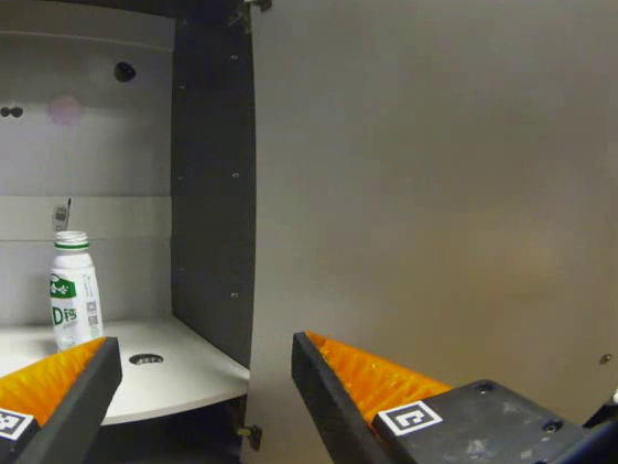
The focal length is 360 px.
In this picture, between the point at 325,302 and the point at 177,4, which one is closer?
the point at 325,302

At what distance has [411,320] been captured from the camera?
0.240m

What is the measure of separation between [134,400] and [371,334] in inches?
10.58

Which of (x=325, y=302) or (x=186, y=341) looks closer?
(x=325, y=302)

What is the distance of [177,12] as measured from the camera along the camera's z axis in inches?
17.83

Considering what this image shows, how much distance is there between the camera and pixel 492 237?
0.193m

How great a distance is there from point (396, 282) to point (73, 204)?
45.8cm

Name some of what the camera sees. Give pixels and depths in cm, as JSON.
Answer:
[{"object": "bottle", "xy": [73, 291], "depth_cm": 31.5}]

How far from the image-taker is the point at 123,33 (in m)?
0.440

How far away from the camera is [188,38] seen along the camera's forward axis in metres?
0.456

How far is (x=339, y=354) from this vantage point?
14.0 cm

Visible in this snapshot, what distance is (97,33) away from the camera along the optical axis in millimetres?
410

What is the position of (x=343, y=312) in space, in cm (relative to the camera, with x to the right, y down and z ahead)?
(3.1, 7.5, 28.5)

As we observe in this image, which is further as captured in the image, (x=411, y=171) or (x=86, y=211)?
(x=86, y=211)

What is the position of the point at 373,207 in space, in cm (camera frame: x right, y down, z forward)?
(4.8, -1.8, 25.5)

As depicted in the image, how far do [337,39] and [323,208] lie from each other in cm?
15.9

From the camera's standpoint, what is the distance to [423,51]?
20.1 cm

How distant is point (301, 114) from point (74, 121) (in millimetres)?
375
